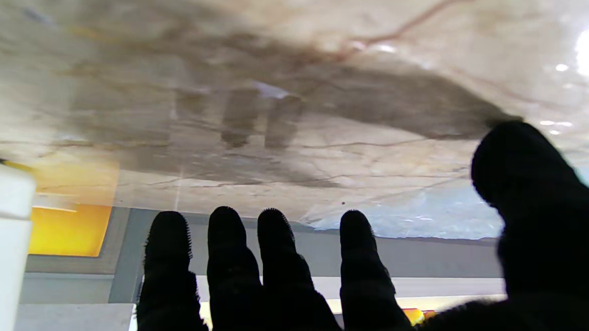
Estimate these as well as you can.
Query: What is the Euclidean distance between the spot at (346, 59) and the spot at (49, 128)?
(A) 2.4 inches (B) 10.2 inches (C) 4.9 inches (D) 21.1 inches
Result: C
Query: Tell me if the spot at (302, 238) is farther away than the spot at (346, 59).
(A) Yes (B) No
Result: A
Query: If you stretched a string from the spot at (196, 43) straight to the spot at (302, 238), how long would it be?
(A) 5.0 inches (B) 16.0 inches (C) 2.8 inches (D) 9.0 inches
Result: B
Query: Depth to the spot at (2, 261), please.
(A) 3.6 inches (B) 5.9 inches
Result: B
Query: The spot at (49, 128) is how far from the camera?
(A) 1.1 inches (B) 2.2 inches (C) 0.6 inches (D) 4.5 inches
Result: D
Query: Where along the depth axis is the spot at (51, 288), counting from the camera?
(A) 5.5 inches (B) 2.6 inches (C) 1.2 inches (D) 11.8 inches
Result: D
